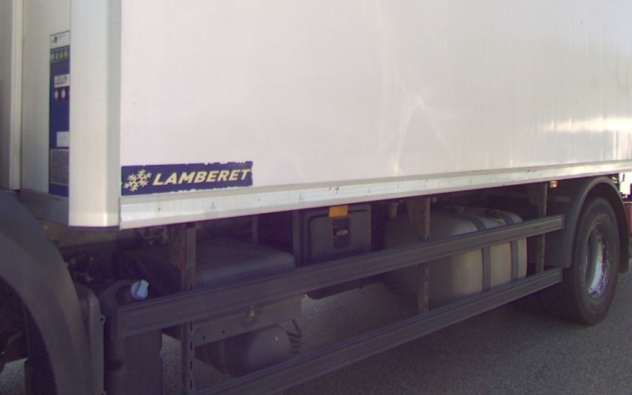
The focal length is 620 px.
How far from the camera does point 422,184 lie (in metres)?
3.17

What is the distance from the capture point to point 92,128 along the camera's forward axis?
2041mm

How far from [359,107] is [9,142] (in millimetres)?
1564

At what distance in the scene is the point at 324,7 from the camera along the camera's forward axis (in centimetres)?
267

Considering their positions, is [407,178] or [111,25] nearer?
[111,25]

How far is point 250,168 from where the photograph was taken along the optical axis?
240 centimetres

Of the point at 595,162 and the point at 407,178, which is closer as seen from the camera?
the point at 407,178

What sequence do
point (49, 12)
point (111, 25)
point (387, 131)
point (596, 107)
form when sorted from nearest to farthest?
point (111, 25) < point (49, 12) < point (387, 131) < point (596, 107)

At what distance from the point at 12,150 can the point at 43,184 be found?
312 mm

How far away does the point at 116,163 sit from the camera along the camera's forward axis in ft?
6.49

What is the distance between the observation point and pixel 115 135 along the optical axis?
6.48ft

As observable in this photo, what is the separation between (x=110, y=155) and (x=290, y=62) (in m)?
0.88

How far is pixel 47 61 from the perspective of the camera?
2.26 metres

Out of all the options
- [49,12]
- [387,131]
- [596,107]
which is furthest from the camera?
[596,107]

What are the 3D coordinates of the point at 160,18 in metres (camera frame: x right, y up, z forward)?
(-0.53, 0.59, 2.03)

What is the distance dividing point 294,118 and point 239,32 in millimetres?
436

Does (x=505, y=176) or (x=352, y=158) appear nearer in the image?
(x=352, y=158)

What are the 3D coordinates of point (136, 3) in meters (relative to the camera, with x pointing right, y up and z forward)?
(-0.59, 0.62, 1.95)

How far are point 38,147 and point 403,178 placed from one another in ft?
5.51

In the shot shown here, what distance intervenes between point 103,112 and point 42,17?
1.92 ft

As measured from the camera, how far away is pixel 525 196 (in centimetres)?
510

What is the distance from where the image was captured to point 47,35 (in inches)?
88.5

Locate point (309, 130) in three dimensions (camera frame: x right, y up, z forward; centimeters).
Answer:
(-3, 28, 265)
